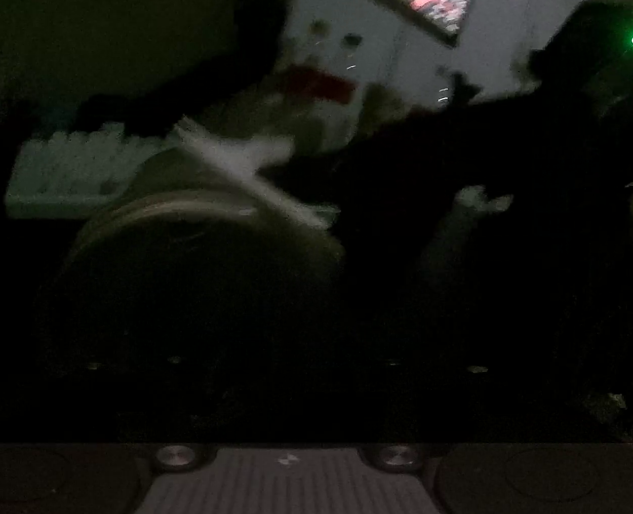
What distance separates point (83, 141) from the camera? [mm] Roughly is fine. Don't use digits.
Answer: three hundred three millimetres
nearer the camera? point (335, 1) or point (59, 159)
Answer: point (59, 159)
Which object, point (184, 117) or point (108, 120), has more distance to the camera?
Answer: point (184, 117)
What's the depth to point (459, 91)? [mm] Roughly is fine. Don't use digits.
Answer: six hundred fifty-seven millimetres
What's the distance to point (257, 97) from the camera position? [mm] Roughly is fine. Don't use digits.
Answer: five hundred ninety-three millimetres
